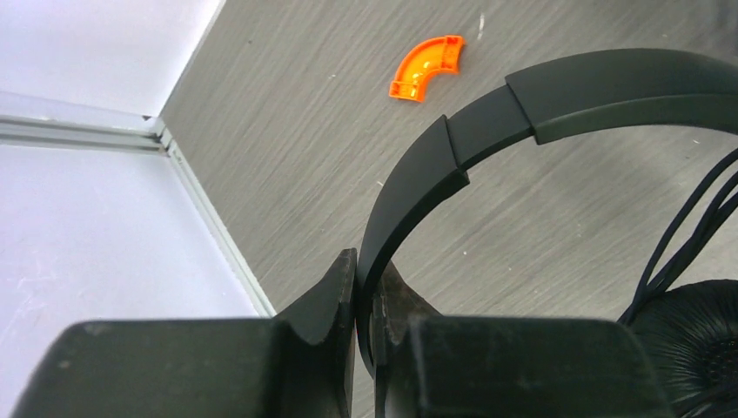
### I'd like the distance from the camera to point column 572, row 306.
That's 33.5 cm.

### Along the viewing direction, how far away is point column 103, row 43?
Around 51.3 cm.

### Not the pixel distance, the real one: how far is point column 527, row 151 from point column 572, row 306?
I get 14.6 cm.

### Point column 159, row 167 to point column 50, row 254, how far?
Around 25.7 cm.

